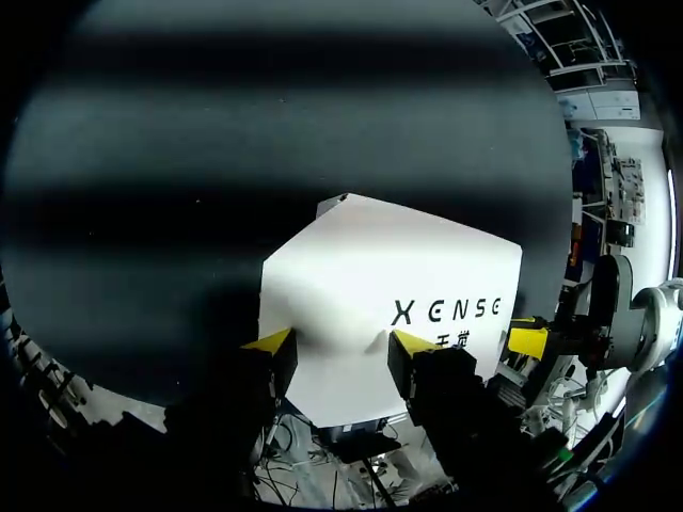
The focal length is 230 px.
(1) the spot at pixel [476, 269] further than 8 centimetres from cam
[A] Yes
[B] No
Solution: A
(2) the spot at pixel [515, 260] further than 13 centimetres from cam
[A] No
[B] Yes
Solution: B
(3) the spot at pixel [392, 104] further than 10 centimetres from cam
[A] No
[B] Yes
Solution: B
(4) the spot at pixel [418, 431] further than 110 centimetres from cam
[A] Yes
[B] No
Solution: A
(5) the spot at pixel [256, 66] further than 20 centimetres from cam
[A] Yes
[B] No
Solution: B
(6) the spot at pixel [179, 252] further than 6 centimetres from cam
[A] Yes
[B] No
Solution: A
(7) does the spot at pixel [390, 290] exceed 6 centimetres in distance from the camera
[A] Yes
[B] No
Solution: A
